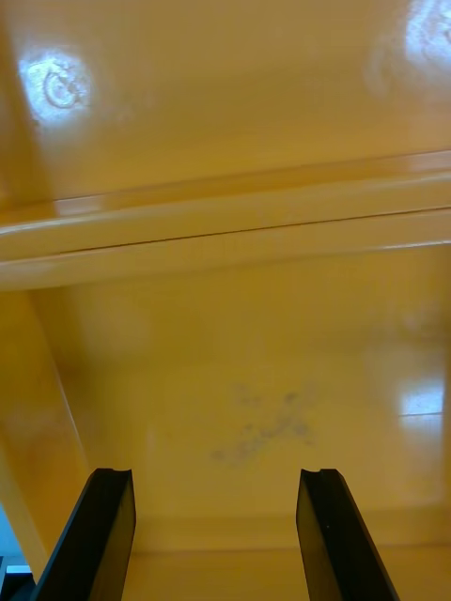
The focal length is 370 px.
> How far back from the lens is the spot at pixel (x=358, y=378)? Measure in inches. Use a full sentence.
From the lens, the spot at pixel (x=358, y=378) is about 9.9 in away.
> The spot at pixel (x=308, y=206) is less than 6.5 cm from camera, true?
No.
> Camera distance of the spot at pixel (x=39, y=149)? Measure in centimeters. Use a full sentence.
Seen from the camera, the spot at pixel (x=39, y=149) lies at a depth of 20.8 cm.
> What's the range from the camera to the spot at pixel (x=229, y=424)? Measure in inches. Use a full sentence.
Measured from the camera, the spot at pixel (x=229, y=424) is 10.6 in away.
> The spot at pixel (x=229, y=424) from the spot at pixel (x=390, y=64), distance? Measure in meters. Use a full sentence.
The 3D distance between the spot at pixel (x=229, y=424) and the spot at pixel (x=390, y=64) comes to 0.240 m.
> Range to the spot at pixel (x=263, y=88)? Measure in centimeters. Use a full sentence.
The spot at pixel (x=263, y=88) sits 19.2 cm from the camera.
